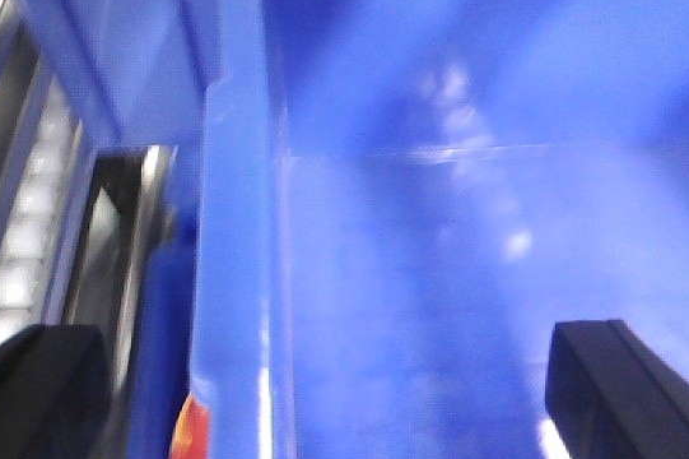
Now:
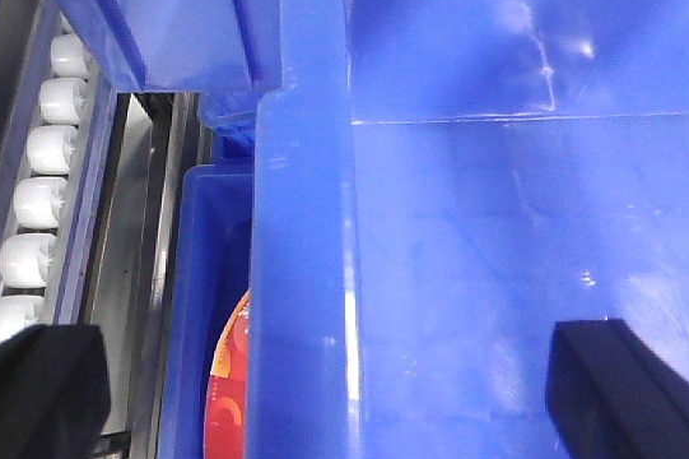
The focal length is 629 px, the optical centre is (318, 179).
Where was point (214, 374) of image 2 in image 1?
[178, 441]
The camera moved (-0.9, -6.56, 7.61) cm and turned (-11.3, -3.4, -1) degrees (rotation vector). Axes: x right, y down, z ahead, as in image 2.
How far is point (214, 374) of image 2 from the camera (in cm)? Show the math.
Match in image 1: (178, 441)
Lens distortion: small
With the camera's turn undone = (178, 441) rotated by (11.3, 3.4, 1) degrees = (221, 301)
Disparity in y = 301 − 374 = -73 px
Pixels from centre = 301 − 179 = 122 px
Depth = (focal length × move down − pixels from centre × move ahead) / disparity = (629 × (-6.56) − 122 × 7.61) / (-73) = (-4126.24 − 928.42) / (-73) = -5054.66 / (-73) = 69.2 cm
